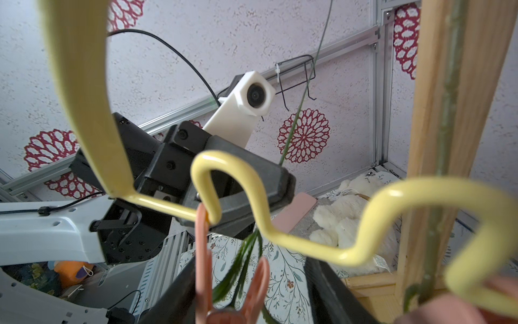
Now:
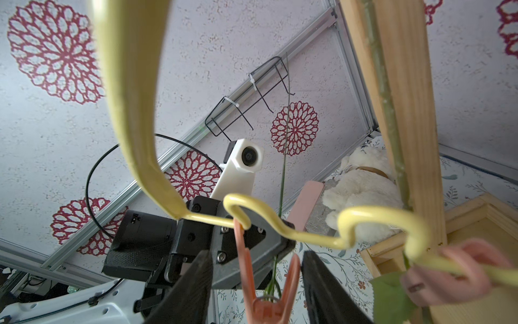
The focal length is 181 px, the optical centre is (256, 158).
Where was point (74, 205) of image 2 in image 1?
[56, 135]
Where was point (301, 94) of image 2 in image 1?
[321, 103]
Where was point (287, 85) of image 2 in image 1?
[310, 88]
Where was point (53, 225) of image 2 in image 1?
[27, 148]
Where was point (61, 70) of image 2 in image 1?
out of view
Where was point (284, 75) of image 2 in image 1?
[310, 77]
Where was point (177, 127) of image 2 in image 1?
[187, 92]
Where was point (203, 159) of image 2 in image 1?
hidden
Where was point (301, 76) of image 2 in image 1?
[326, 85]
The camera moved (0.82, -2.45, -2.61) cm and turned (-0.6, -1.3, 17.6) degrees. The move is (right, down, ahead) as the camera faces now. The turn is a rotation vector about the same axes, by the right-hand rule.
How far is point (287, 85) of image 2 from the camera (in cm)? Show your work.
In image 1: (310, 88)
Lens distortion: small
With the camera's turn undone = (310, 88) rotated by (0.6, 1.3, -17.6) degrees = (290, 72)
Disparity in y = 72 − 85 = -13 px
Pixels from centre = 72 − 158 = -86 px
Depth = (focal length × move down − pixels from centre × move ahead) ÷ disparity = (181 × (-2.45) − (-86) × (-2.61)) ÷ (-13) = (-443.45 − 224.46) ÷ (-13) = -667.91 ÷ (-13) = 51.4 cm
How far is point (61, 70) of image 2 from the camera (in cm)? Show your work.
In image 1: out of view, so can't triangulate
Estimated depth ≈ 37.0 cm
